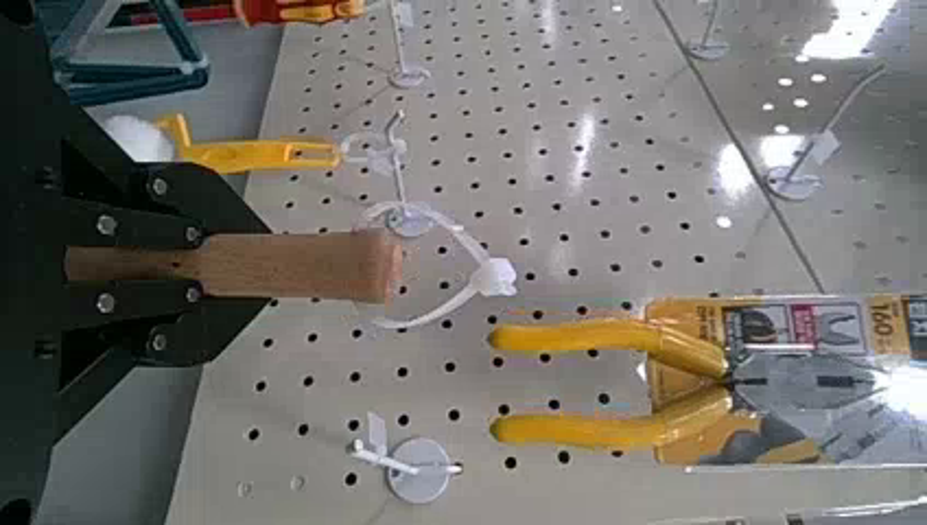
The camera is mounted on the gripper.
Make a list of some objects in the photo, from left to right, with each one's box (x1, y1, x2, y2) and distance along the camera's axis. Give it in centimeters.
- yellow plastic tool: [155, 114, 341, 175], 27.9 cm
- white pegboard hook: [348, 411, 464, 503], 25.1 cm
- white pegboard hook: [385, 109, 433, 238], 34.6 cm
- white pegboard hook: [687, 0, 730, 61], 44.4 cm
- white pegboard hook: [765, 63, 885, 201], 35.1 cm

